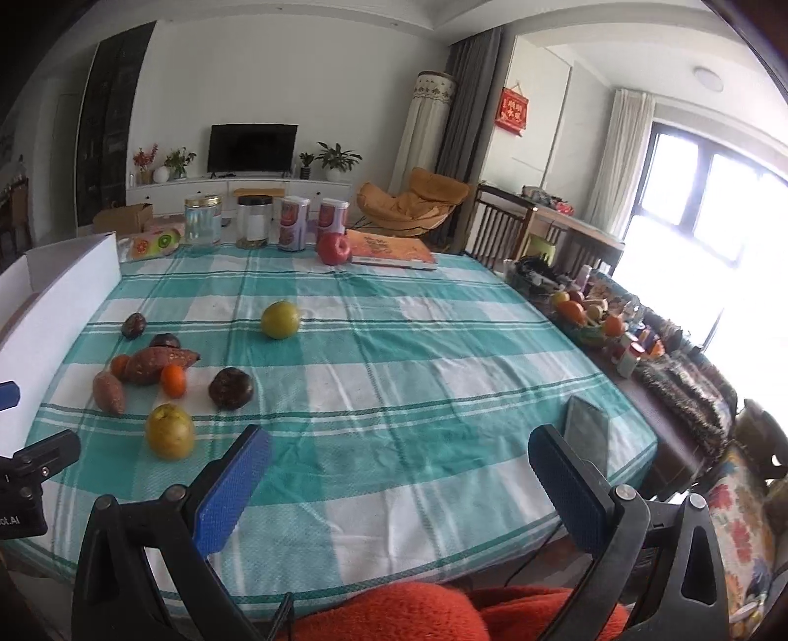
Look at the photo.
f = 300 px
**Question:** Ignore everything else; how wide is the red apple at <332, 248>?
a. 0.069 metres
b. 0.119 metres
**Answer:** a

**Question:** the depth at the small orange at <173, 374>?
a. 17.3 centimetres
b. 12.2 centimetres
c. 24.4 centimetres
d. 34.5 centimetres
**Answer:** c

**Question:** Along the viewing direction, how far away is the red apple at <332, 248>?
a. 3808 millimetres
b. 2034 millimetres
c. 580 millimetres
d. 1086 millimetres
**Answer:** c

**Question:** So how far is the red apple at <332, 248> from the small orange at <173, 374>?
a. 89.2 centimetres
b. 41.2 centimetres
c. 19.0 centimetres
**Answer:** b

